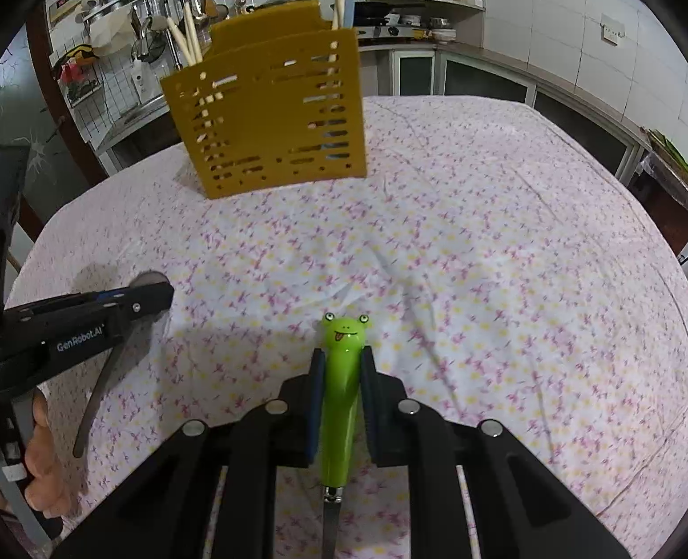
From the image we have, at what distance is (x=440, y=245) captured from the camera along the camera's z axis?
0.568ft

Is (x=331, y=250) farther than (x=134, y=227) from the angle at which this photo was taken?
No

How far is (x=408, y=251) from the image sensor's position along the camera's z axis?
0.562 ft

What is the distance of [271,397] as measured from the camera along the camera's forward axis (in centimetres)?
12.7

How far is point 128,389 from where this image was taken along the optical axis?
0.421ft

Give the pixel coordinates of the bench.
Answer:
[473, 258]

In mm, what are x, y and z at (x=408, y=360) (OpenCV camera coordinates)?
(33, 41, 132)

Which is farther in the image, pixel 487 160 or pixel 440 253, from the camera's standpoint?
pixel 487 160

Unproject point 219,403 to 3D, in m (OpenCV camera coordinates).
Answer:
(-0.067, 0.066, 0.125)

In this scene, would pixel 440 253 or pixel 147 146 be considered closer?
pixel 440 253

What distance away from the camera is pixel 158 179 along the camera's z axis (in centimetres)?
27.7

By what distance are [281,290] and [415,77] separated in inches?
54.91

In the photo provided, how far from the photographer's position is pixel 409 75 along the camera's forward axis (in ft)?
3.373

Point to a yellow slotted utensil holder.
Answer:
[268, 121]

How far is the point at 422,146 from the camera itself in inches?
9.84

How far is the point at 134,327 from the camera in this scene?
156mm

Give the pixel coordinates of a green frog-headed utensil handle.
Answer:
[342, 383]

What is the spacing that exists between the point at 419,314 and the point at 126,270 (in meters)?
0.244

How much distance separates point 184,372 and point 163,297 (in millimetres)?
54

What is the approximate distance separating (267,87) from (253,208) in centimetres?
9.9
